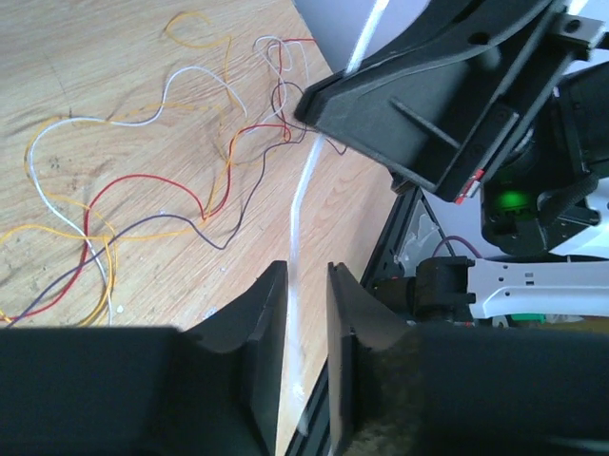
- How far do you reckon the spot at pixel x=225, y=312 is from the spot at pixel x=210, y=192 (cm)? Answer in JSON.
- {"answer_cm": 30.9}
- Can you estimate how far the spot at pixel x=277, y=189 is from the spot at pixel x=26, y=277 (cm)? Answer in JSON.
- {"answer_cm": 27.5}
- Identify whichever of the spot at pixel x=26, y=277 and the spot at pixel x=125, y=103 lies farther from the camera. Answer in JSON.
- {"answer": "spot at pixel x=125, y=103"}
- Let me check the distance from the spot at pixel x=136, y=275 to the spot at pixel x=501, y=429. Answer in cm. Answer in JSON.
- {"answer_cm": 32.1}
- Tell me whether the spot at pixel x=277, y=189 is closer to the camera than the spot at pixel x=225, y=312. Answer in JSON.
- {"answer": false}
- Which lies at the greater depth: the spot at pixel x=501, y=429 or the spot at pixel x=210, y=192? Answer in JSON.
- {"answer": "spot at pixel x=210, y=192"}
